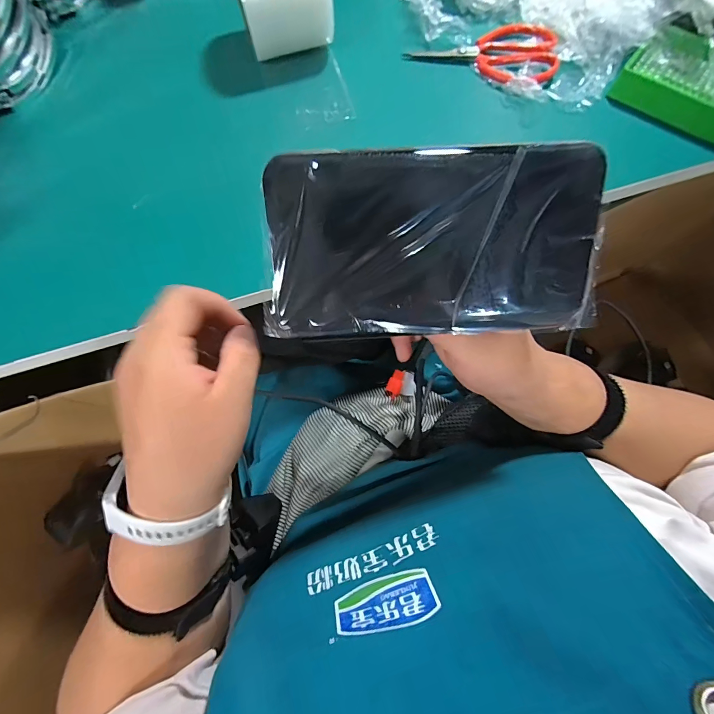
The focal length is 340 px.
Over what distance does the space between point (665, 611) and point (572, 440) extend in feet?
0.380

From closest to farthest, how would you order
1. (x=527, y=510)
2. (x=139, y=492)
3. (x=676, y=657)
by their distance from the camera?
(x=676, y=657)
(x=139, y=492)
(x=527, y=510)

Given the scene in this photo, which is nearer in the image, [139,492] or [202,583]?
[139,492]

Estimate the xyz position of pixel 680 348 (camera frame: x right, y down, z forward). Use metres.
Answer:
(0.958, -0.024, 1.020)

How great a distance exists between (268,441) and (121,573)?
27.7cm

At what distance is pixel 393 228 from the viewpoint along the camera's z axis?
170 mm

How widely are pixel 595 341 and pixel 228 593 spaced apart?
111.9 centimetres

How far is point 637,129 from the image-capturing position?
39.1 centimetres

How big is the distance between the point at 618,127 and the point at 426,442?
42.3 cm

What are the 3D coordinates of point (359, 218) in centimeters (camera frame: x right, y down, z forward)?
(0.1, -6.7, 16.7)

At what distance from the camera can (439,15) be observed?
397mm

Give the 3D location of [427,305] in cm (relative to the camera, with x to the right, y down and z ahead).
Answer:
(3.8, -2.8, 18.3)

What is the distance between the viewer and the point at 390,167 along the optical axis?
0.156 m

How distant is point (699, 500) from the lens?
0.235 m

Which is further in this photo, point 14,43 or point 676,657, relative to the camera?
point 14,43

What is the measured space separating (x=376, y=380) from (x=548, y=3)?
1.596 ft

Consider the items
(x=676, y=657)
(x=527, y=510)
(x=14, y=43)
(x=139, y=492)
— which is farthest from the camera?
(x=14, y=43)

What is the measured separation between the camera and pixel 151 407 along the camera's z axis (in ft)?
0.556

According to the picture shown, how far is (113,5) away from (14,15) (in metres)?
0.139

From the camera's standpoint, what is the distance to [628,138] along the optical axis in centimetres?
40.4

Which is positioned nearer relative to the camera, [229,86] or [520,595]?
[520,595]

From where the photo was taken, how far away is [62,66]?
424mm

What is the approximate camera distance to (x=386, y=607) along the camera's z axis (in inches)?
7.91
